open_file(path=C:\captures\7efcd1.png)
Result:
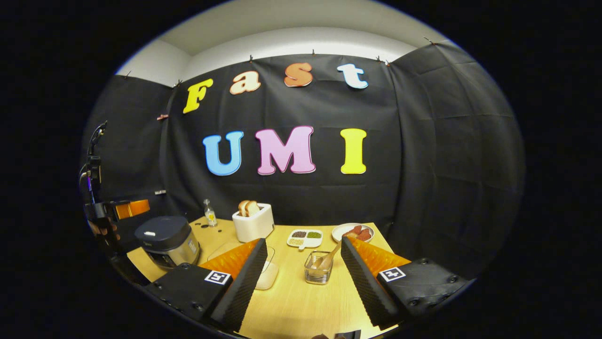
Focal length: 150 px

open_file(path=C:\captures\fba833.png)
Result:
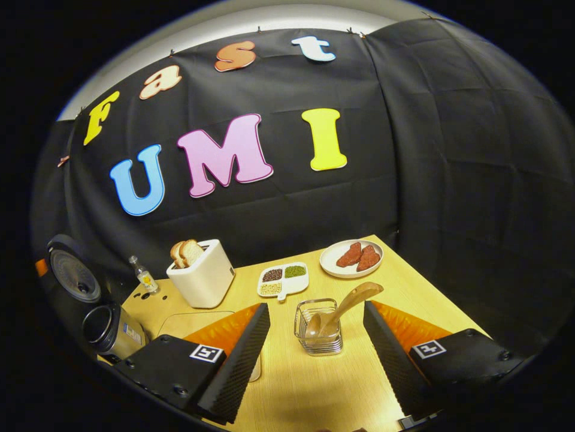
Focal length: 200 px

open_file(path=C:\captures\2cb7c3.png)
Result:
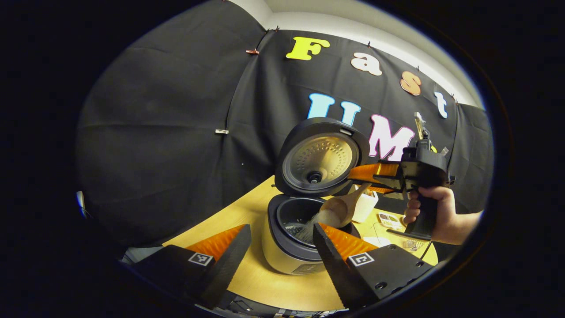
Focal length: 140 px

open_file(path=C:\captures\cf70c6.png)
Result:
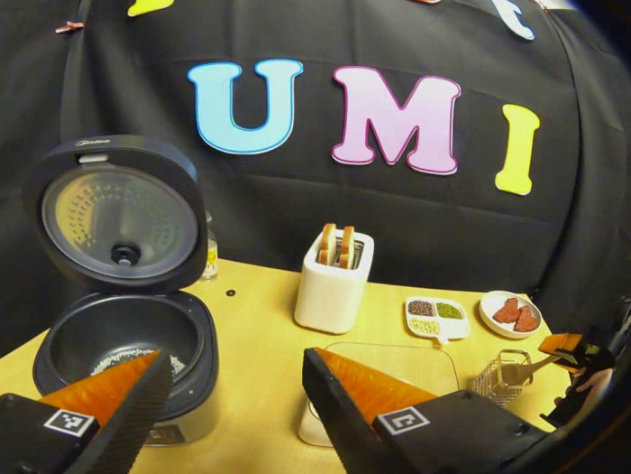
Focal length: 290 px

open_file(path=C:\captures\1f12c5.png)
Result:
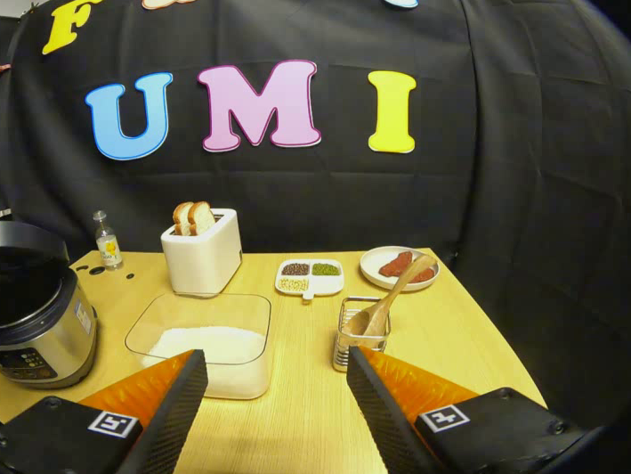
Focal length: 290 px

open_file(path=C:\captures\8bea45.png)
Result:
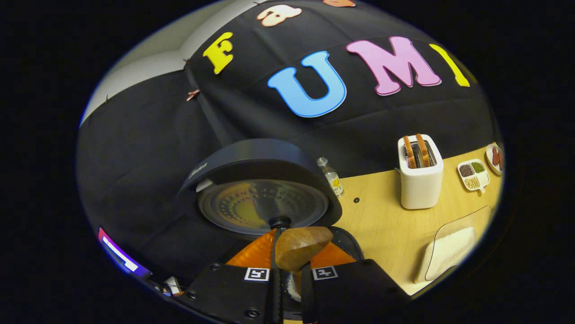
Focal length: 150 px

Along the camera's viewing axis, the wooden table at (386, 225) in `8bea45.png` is 31.3 centimeters out.
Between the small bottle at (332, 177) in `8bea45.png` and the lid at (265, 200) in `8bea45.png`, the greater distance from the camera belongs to the small bottle.
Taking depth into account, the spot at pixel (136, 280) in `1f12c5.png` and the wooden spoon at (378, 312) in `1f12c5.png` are 60.5 centimeters apart.
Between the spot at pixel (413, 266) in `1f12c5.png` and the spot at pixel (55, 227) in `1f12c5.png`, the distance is 110.9 centimeters.
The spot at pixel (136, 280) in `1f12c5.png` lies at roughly 63.4 centimeters from the camera.
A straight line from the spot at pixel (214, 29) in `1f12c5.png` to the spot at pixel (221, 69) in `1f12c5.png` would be 17.1 centimeters long.
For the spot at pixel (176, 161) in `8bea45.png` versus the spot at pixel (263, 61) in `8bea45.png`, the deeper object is the spot at pixel (176, 161) in `8bea45.png`.
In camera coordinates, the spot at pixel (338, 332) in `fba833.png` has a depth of 24.1 centimeters.
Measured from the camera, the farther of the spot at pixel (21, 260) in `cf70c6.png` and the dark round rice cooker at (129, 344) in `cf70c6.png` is the spot at pixel (21, 260) in `cf70c6.png`.
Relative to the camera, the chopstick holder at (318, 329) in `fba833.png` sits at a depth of 26.7 centimeters.
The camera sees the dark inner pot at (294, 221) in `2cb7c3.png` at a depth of 39.3 centimeters.
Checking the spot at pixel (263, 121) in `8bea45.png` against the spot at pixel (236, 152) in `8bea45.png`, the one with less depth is the spot at pixel (236, 152) in `8bea45.png`.
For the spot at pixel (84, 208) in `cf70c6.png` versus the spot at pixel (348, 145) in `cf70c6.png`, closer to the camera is the spot at pixel (84, 208) in `cf70c6.png`.
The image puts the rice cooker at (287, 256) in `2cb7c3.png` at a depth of 20.1 centimeters.
